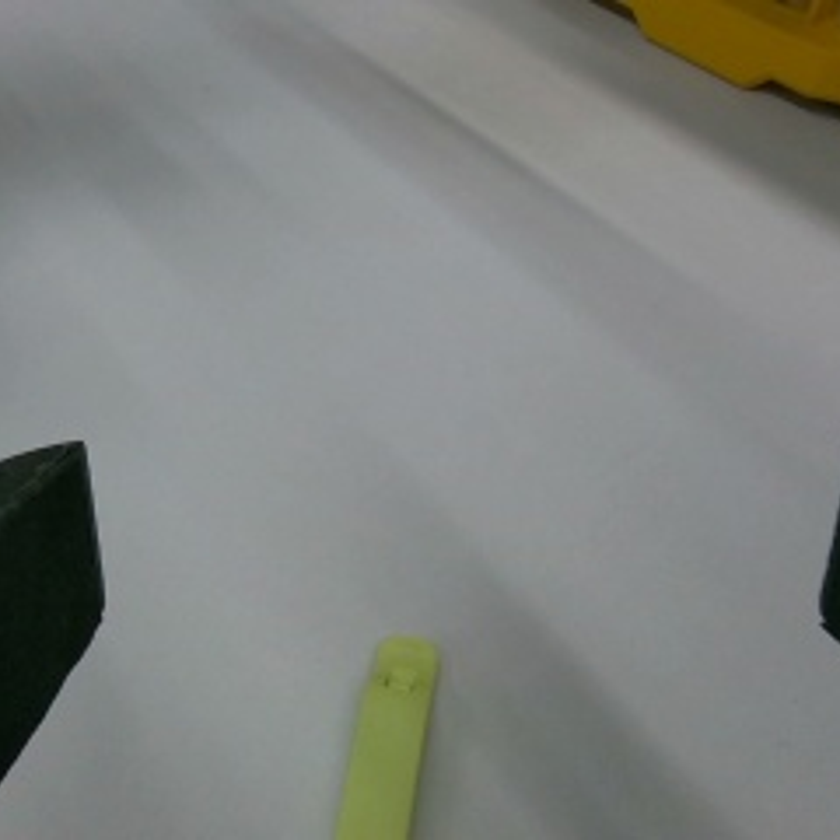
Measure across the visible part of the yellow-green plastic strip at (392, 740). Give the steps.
True span ≈ 1.3 cm
Edges: (355, 734), (424, 746)
Apparent span = √((424 − 355)² + (746 − 734)²) = 70 px
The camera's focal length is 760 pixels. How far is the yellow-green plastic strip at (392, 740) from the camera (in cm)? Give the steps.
Depth = focal length × true span ÷ apparent span = 760 × 1.3 ÷ 70 = 14.1 cm
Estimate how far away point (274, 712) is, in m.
0.16
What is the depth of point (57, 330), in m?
0.23
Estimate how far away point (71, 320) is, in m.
0.23
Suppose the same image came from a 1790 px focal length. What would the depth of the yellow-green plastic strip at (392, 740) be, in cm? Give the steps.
Depth = focal length × true span ÷ apparent span = 1790 × 1.3 ÷ 70 = 33.2 cm
